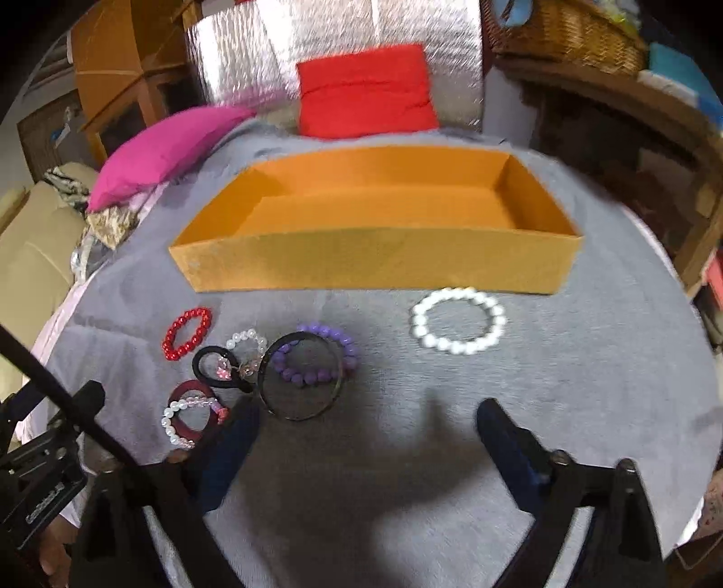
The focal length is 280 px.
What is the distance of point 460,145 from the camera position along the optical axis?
484mm

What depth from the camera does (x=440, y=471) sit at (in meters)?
0.135

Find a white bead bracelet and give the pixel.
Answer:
(457, 320)

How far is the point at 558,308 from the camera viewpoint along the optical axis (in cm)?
19.4

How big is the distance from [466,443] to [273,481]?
0.385 feet

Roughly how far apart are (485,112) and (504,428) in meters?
1.058

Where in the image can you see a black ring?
(301, 376)

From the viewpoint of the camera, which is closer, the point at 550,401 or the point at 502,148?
the point at 550,401

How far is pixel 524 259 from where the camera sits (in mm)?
181

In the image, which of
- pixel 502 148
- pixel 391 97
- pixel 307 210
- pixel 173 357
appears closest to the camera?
pixel 173 357

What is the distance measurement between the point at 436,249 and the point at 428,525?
0.174 m

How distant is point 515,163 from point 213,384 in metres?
0.384

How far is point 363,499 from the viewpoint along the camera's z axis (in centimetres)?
13.1

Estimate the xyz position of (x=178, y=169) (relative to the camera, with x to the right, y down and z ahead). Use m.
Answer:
(-0.364, -0.288, 0.388)

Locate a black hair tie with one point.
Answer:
[222,366]

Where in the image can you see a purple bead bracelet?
(316, 353)

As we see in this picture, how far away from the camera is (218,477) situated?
0.220 feet

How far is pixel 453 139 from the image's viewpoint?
20.18 inches

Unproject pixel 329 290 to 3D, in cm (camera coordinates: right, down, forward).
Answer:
(-3.1, -2.4, 23.3)

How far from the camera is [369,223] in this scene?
0.931 ft

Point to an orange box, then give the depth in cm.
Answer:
[375, 264], 20.2 cm

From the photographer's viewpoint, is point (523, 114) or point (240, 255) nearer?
point (240, 255)
